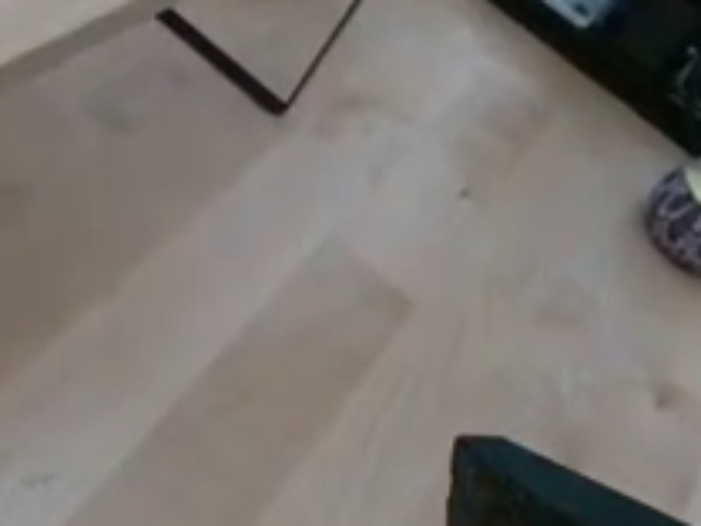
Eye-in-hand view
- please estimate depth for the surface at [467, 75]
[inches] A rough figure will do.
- 25 inches.
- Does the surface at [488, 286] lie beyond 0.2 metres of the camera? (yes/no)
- Yes.
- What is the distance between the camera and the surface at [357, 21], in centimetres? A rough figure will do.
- 62 centimetres.
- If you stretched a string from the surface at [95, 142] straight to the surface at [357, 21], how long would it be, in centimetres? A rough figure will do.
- 22 centimetres.
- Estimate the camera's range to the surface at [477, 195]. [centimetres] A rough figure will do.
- 57 centimetres.
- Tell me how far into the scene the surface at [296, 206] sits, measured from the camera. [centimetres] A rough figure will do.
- 49 centimetres.
